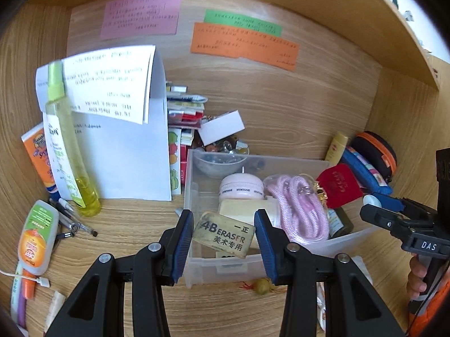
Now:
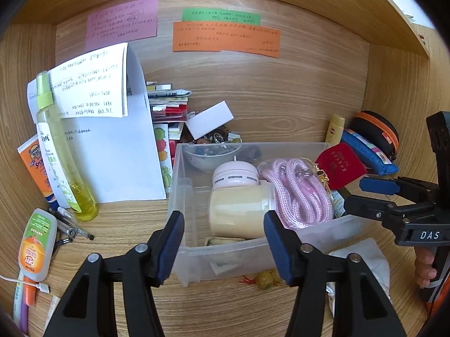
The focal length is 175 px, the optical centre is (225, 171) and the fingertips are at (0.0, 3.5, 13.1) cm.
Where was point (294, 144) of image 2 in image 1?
[298, 161]
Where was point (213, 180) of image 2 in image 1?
[221, 189]
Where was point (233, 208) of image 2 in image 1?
[240, 219]
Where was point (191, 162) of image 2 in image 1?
[198, 166]
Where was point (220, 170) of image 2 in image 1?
[229, 181]
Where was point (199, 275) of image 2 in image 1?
[203, 278]
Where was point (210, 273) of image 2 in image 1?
[213, 277]
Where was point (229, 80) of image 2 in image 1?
[243, 88]
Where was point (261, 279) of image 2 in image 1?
[258, 286]
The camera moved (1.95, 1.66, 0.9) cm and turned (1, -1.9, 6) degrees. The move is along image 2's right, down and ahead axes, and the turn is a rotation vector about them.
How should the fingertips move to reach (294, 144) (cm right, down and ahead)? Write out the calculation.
In image 1: (298, 161)
Lens distortion: small
Corrected for the turn = (298, 161) rotated by (-1, 1.9, -6) degrees = (303, 156)
Shift in y = 156 - 144 = 12 px
Pixels from centre = 156 - 171 = -15 px
Depth = (focal length × move down - pixels from centre × move ahead) / shift = (175 × 1.66 - (-15) × 0.9) / 12 = (290.5 - (-13.5)) / 12 = 304 / 12 = 25.3 cm
Right of the camera ≈ 10.6 cm
Down from the camera ≈ -4.1 cm
Offset = (right, down, depth) - fingertips = (10.6, -4.1, 25.3) - (0.0, 3.5, 13.1) = (10.6, -7.6, 12.2) cm
Would closing now pinch that exact spot? no
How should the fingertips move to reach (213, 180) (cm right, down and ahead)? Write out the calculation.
In image 1: (221, 189)
Lens distortion: small
Corrected for the turn = (221, 189) rotated by (-1, 1.9, -6) degrees = (229, 192)
Shift in x = 229 - 213 = 16 px
Pixels from centre = 229 - 225 = 4 px
Depth = (focal length × move right - pixels from centre × move ahead) / shift = (175 × 1.95 - 4 × 0.9) / 16 = (341.25 - 3.6) / 16 = 337.65 / 16 = 21.1 cm
Right of the camera = (x - centre x) × depth / focal length = (213 - 225) × 21.1 / 175 = -1.4 cm
Down from the camera = (y - centre y) × depth / focal length = (180 - 171) × 21.1 / 175 = 1.1 cm
Offset = (right, down, depth) - fingertips = (-1.4, 1.1, 21.1) - (0.0, 3.5, 13.1) = (-1.4, -2.4, 8.0) cm
Would closing now pinch that exact spot? no
